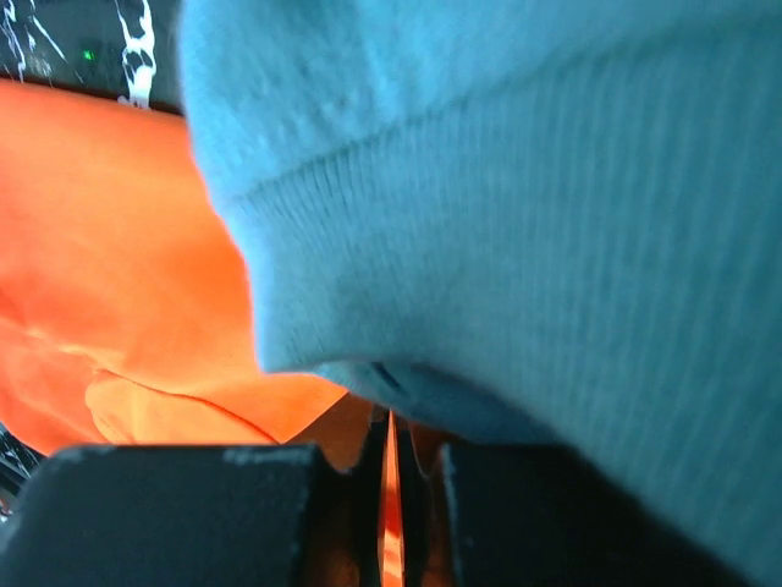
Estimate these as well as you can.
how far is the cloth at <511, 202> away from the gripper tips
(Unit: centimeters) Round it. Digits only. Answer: 9
